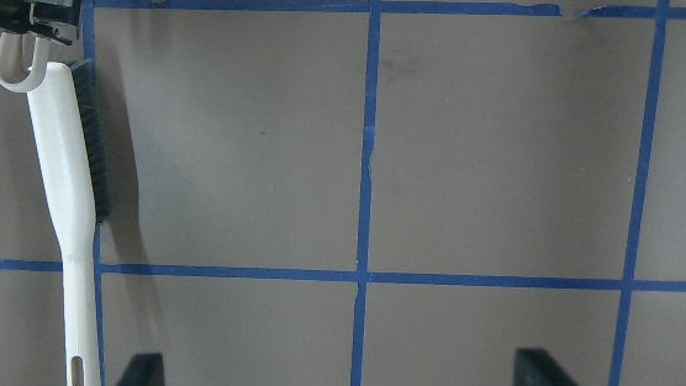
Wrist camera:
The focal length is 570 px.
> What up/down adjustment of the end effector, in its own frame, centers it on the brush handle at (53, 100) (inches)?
Up 3.0 in.
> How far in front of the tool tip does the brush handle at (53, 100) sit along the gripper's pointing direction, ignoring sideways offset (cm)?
29.6 cm.
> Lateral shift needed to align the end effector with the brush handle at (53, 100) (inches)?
Left 7.9 in.
